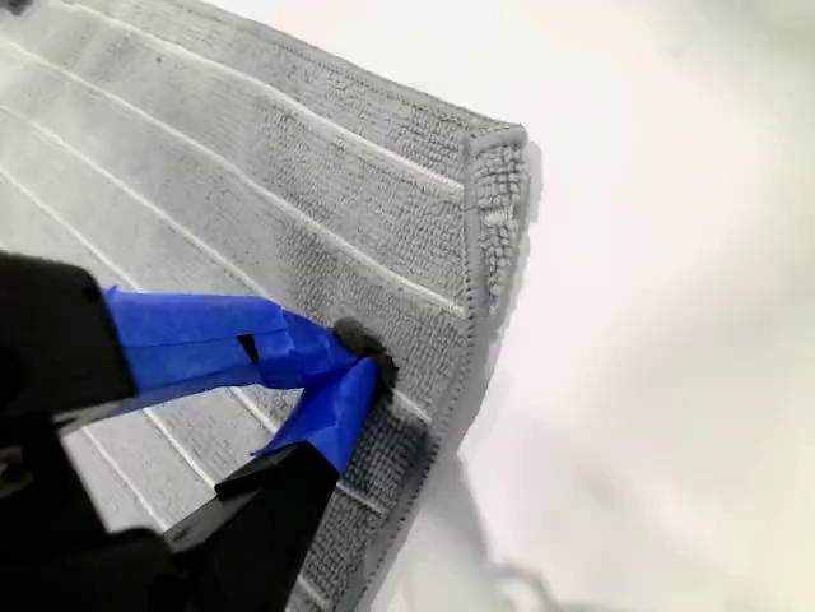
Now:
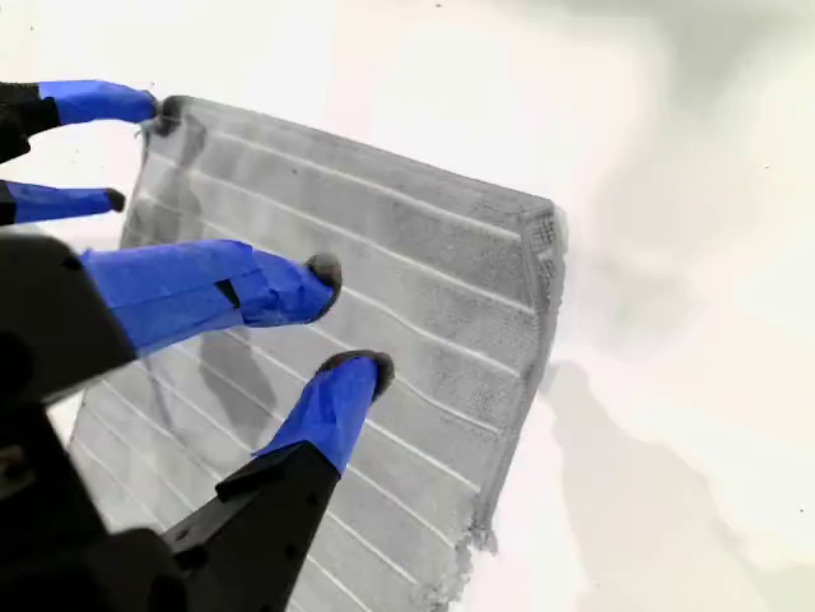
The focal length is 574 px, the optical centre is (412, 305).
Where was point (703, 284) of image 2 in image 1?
[752, 528]
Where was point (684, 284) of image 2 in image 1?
[717, 513]
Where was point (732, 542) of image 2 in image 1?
out of view
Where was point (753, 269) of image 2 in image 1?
out of view
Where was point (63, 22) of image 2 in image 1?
out of view
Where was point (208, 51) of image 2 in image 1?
out of view
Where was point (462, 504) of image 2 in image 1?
out of view
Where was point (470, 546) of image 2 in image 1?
out of view
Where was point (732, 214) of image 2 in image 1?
out of view
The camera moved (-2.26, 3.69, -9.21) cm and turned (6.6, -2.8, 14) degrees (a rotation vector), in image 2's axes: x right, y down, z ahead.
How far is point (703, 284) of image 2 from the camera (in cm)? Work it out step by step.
Match in image 1: (752, 528)
Lens distortion: small
Corrected for the turn = (752, 528) rotated by (-6.6, 2.8, -14) degrees = (864, 514)
Disparity in y = 514 - 284 = 230 px
Pixels from centre = 514 - 305 = 209 px
Depth = (focal length × move down - pixels from centre × move ahead) / disparity = (574 × 3.69 - 209 × (-9.21)) / 230 = (2118.06 - (-1924.89)) / 230 = 4042.95 / 230 = 17.6 cm
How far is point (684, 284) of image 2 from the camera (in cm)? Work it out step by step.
Match in image 1: (717, 513)
Lens distortion: small
Corrected for the turn = (717, 513) rotated by (-6.6, 2.8, -14) degrees = (821, 507)
Disparity in y = 507 - 284 = 223 px
Pixels from centre = 507 - 305 = 202 px
Depth = (focal length × move down - pixels from centre × move ahead) / disparity = (574 × 3.69 - 202 × (-9.21)) / 223 = (2118.06 - (-1860.42)) / 223 = 3978.48 / 223 = 17.8 cm
